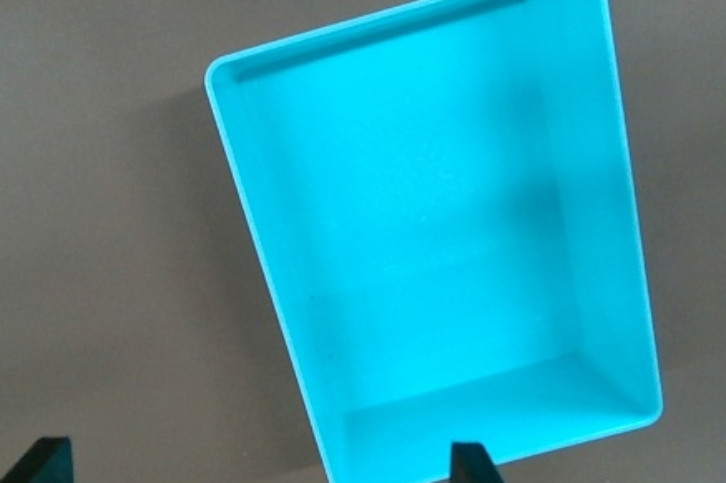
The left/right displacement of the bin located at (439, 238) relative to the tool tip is 11.3 cm to the right.
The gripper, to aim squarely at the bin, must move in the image up.
